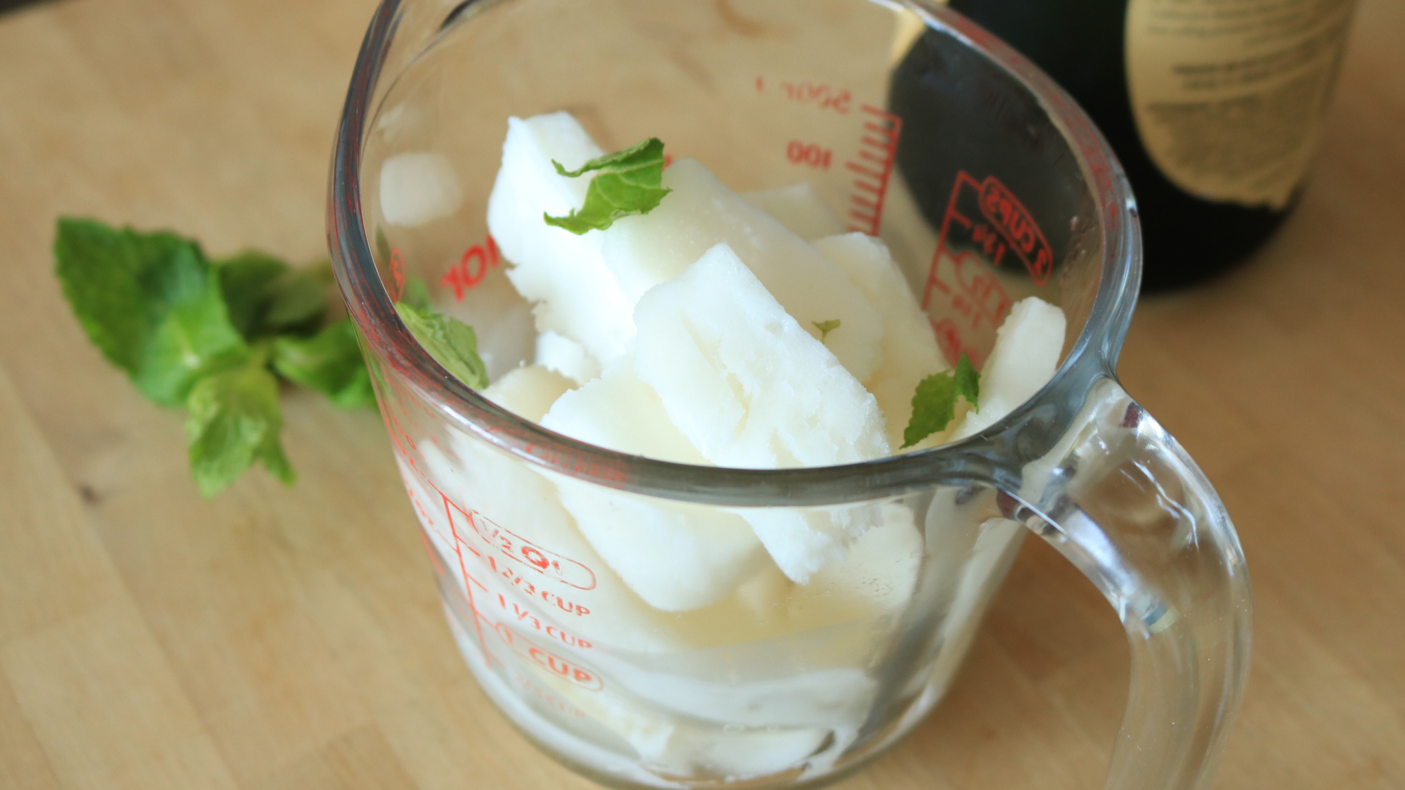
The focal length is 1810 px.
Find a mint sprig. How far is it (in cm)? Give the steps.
Pixel: (211, 336)
Edges: (53, 243), (374, 403)
Span in the image = √((374 - 53)² + (403 - 243)²) = 359 px
True span ≈ 5.6 cm
Depth = focal length × true span / span in the image = 1810 × 5.6 / 359 = 28.2 cm
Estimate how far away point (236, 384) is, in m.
0.28
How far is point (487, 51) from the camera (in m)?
0.26
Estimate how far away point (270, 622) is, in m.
0.26
